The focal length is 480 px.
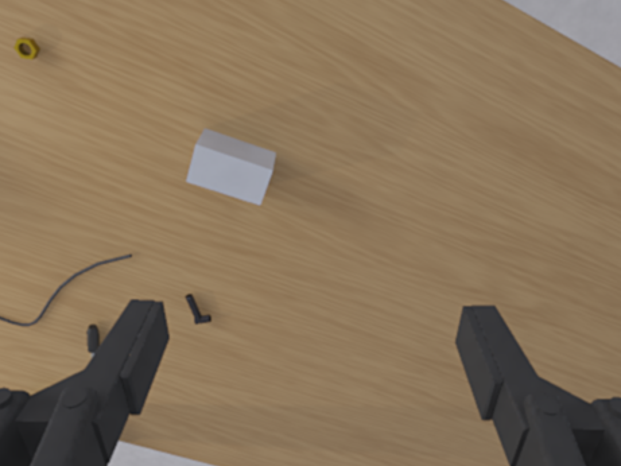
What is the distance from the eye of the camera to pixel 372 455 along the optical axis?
590 mm

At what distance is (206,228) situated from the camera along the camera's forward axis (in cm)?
41.5

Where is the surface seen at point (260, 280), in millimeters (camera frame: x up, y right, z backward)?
(-44, -46, -445)

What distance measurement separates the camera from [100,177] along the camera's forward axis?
1.279 ft

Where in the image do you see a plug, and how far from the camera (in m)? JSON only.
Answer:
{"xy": [93, 338], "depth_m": 0.472}

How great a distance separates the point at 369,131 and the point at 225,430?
394 mm

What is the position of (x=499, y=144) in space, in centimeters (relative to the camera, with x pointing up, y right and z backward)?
(6.8, 14.6, -37.0)

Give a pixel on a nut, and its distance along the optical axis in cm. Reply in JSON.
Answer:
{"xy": [23, 51], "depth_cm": 33.6}

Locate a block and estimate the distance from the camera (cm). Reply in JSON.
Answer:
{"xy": [231, 166], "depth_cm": 34.8}

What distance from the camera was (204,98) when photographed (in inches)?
13.96

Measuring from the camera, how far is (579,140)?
1.206 ft

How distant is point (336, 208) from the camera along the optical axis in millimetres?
403

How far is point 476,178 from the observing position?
15.20 inches

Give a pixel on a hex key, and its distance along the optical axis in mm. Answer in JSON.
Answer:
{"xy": [197, 311], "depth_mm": 458}

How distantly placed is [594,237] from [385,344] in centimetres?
21.5

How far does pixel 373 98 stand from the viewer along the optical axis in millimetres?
353

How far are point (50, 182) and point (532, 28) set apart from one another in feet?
1.25
